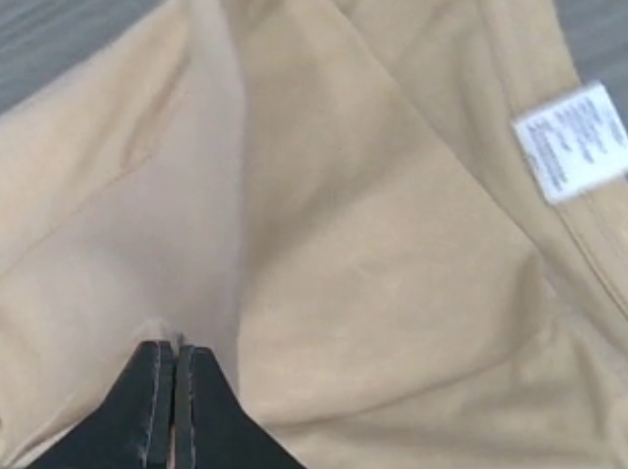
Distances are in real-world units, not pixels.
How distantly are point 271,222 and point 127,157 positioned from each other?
2.51 inches

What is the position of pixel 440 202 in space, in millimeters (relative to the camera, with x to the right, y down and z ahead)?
(44, -11, 294)

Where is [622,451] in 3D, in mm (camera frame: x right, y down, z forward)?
(100, 72, 276)

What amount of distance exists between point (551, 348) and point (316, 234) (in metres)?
0.091

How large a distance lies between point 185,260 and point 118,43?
0.091 metres

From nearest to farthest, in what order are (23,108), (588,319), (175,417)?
(175,417) → (588,319) → (23,108)

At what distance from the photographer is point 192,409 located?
10.8cm

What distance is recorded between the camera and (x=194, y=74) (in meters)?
0.298

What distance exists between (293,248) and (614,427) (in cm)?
12.4

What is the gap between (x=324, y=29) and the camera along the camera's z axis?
29.5 cm

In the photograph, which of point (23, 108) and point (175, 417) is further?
point (23, 108)

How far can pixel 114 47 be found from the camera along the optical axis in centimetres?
30.8

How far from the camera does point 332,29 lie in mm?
295

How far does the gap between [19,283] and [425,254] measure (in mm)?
157

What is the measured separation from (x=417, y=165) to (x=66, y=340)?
0.479 ft

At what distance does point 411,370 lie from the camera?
0.966 ft

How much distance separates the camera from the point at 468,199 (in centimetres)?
29.2

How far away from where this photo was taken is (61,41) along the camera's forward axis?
31.6cm

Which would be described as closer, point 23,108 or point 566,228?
point 566,228

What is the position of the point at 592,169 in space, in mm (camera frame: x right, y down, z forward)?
(92, -22, 286)

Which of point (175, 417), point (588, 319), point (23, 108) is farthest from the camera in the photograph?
point (23, 108)

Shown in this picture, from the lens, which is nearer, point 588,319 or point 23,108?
point 588,319

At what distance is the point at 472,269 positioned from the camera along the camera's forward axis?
29.2cm
